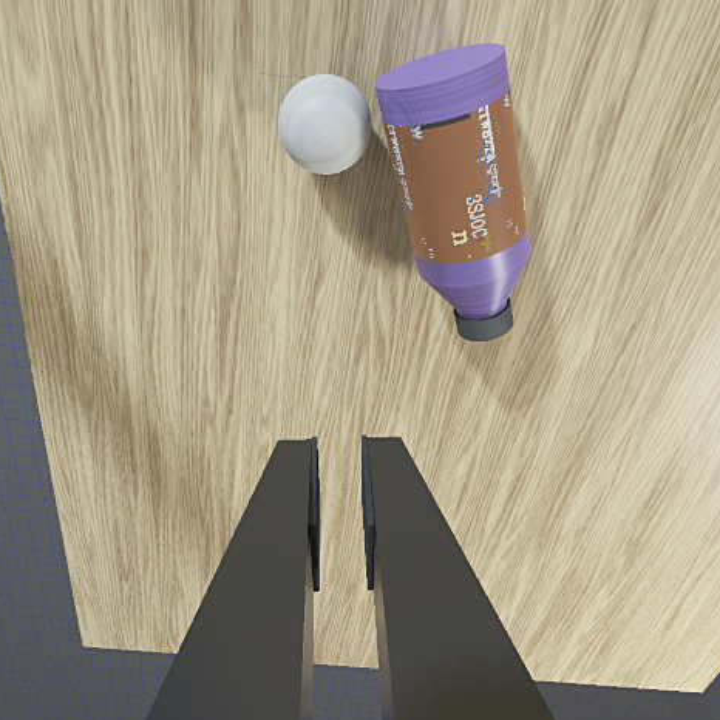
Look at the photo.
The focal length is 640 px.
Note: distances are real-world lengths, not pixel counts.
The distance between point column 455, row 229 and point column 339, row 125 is 6.8 cm.
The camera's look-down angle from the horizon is 56 degrees.
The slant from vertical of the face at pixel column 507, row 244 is 59 degrees.
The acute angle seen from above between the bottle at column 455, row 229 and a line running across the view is 75 degrees.
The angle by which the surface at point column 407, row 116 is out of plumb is 50 degrees.
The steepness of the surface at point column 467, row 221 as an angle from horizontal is 4 degrees.
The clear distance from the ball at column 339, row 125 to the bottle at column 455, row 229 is 0.5 cm.
